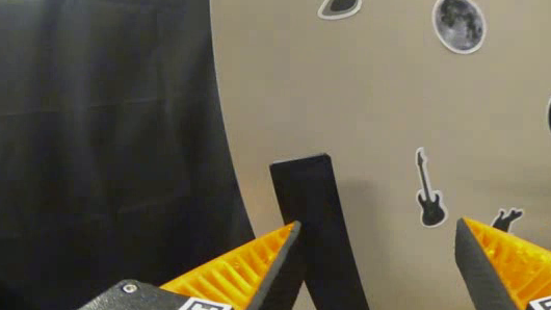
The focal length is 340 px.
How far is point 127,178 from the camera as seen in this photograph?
0.910 metres

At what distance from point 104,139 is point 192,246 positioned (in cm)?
44.9

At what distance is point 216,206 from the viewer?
1.105 metres

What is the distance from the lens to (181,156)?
1.030 meters

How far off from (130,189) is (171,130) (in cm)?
24.3

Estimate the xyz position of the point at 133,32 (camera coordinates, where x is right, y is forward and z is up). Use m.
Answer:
(-0.443, 0.888, 0.367)

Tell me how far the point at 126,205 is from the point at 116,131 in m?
0.230

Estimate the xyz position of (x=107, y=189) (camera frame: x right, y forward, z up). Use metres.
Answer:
(-0.473, 0.862, -0.133)

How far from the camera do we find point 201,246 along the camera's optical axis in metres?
1.064

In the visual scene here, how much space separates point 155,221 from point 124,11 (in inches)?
26.62

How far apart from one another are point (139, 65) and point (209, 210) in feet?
1.776

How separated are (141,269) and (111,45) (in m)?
0.713

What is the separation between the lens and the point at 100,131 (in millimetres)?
844

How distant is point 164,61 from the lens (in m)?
0.983

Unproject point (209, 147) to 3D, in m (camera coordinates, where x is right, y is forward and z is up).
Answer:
(-0.215, 1.098, 0.021)

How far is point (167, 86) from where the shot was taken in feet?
3.267

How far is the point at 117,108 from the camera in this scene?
0.882 m

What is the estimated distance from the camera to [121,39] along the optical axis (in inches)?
33.72
